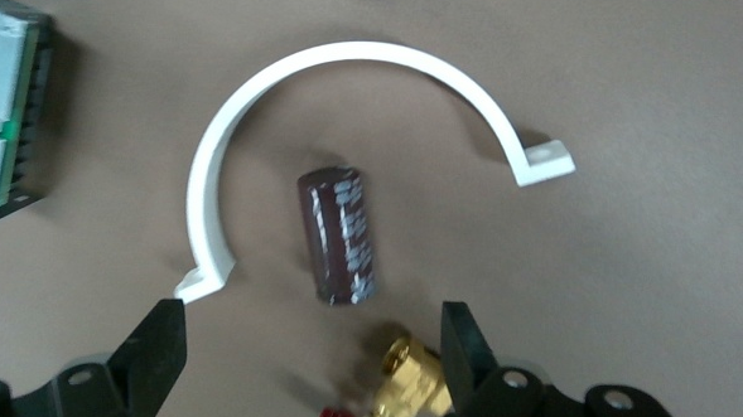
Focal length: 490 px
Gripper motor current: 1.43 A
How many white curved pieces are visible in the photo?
There is one white curved piece.
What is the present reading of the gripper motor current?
1.43 A
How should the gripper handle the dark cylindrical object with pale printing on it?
It should be grasped gently across its sides, without crushing or denting the casing.
Where is the capacitor at column 339, row 233 relative to my fingertips, in my own frame?
Right by 0.3 inches; up by 0.7 inches; forward by 2.5 inches.
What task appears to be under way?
Possibly picking or sorting small parts.
